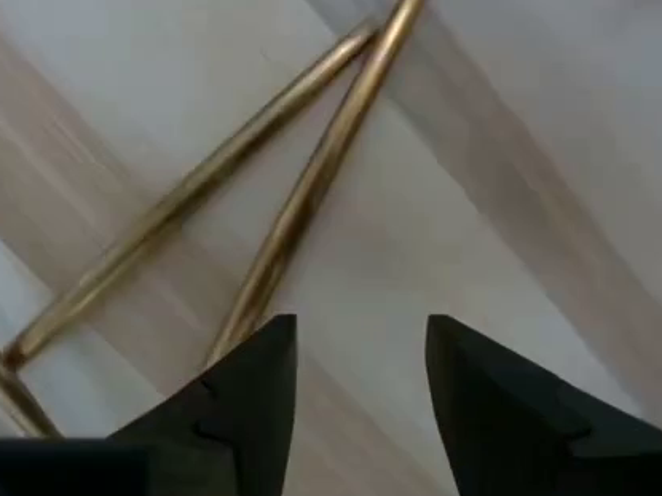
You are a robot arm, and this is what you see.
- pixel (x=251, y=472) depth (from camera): 65 mm
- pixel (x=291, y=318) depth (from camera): 103 mm
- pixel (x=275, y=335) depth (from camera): 92 mm
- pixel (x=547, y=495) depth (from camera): 62 mm
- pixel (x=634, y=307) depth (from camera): 133 mm
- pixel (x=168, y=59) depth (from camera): 114 mm
